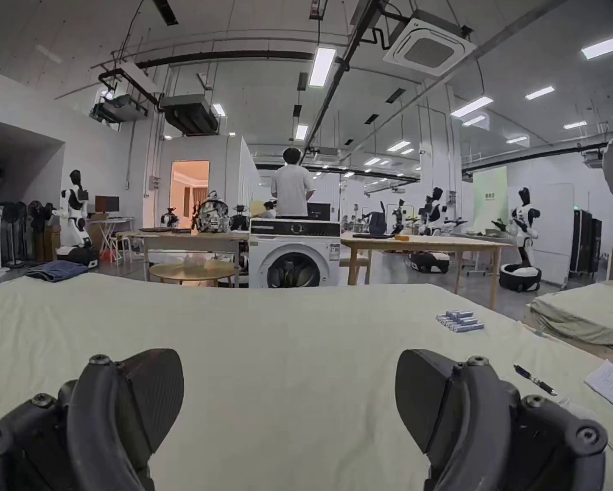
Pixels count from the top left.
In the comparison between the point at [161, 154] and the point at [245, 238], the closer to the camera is the point at [245, 238].
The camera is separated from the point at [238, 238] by 5.1 feet.
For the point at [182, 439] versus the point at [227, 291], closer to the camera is the point at [182, 439].
